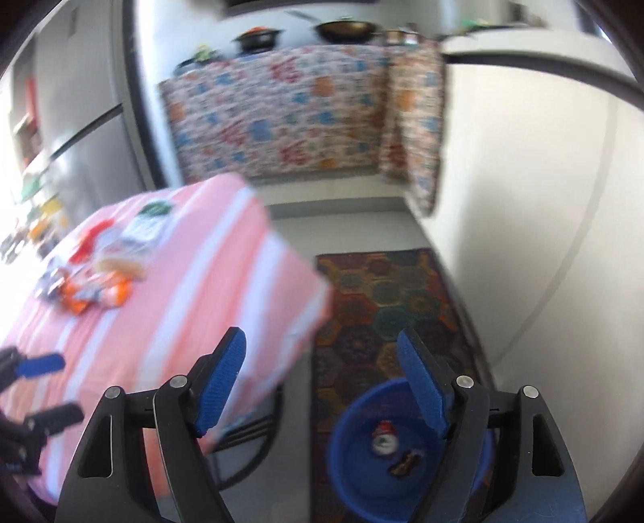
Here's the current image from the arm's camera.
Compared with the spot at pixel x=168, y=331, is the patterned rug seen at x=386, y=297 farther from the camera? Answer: Yes.
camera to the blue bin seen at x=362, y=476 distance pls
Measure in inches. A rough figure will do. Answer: Depth: 14 in.
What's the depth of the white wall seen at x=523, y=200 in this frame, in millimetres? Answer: Somewhere near 334 mm.
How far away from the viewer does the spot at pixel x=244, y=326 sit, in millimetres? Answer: Roughly 193 mm from the viewpoint.
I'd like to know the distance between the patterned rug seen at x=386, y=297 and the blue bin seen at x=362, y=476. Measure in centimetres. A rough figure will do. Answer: Approximately 54 cm.
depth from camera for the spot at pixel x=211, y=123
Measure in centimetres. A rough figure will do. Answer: That's 81 cm.
